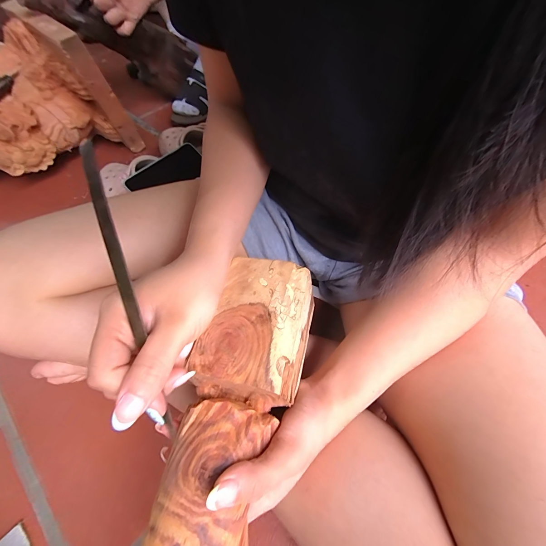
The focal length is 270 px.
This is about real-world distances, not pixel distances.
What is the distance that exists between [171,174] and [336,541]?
0.553m

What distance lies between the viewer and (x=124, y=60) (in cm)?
112.2

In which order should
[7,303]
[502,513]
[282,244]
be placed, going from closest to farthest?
[502,513]
[7,303]
[282,244]

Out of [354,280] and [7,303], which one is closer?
[7,303]

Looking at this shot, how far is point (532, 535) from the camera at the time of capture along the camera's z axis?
5.79 inches

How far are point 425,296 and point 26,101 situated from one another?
788 mm

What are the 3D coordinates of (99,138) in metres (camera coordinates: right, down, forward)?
(-0.436, -0.337, 0.672)

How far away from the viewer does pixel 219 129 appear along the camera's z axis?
29.0 centimetres

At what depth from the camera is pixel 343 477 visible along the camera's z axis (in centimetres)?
20.0

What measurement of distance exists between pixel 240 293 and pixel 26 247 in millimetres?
200

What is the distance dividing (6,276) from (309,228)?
0.963 ft

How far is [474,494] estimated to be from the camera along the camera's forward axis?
17.1 cm

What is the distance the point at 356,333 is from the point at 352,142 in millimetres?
164

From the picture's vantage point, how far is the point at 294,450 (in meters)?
0.181

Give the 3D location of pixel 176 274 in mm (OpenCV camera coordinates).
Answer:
(-68, 1, 187)

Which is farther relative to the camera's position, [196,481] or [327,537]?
[327,537]

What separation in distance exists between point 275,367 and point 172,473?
0.090 m

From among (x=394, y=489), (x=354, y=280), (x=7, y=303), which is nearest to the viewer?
(x=394, y=489)

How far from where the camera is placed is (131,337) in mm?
167

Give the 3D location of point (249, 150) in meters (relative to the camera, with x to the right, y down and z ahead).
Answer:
(-0.024, -0.128, 0.279)

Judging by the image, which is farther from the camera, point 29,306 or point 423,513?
point 29,306

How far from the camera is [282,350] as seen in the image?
0.658ft

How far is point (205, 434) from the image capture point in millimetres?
179
